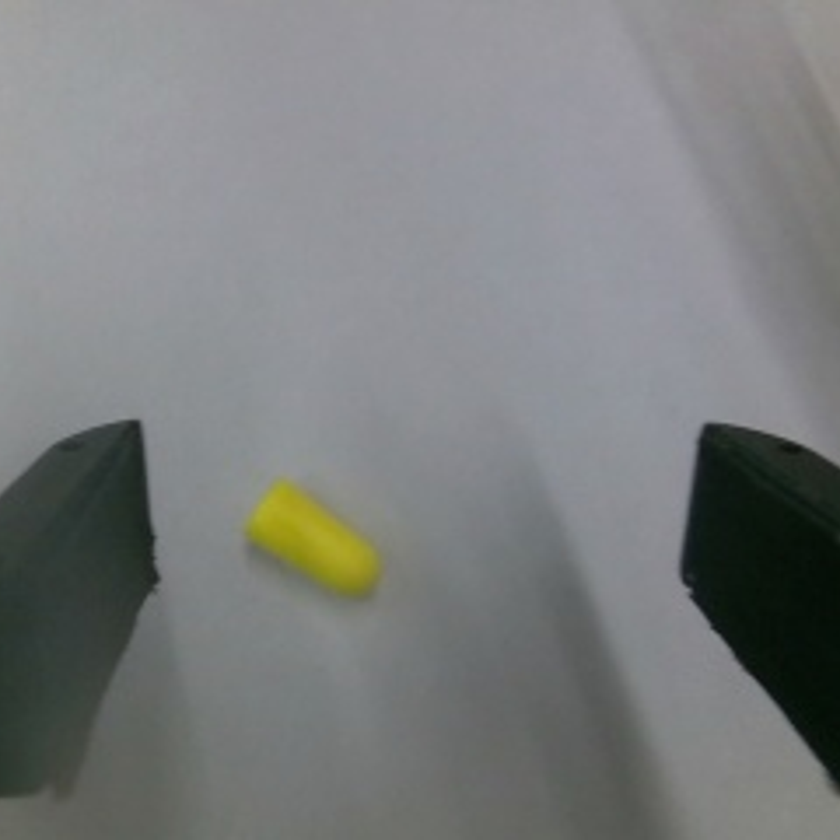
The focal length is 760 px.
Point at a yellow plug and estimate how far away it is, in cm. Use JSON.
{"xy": [309, 533], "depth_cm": 13.6}
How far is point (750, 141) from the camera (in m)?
0.166
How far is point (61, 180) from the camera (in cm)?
17.0
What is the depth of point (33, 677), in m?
0.066
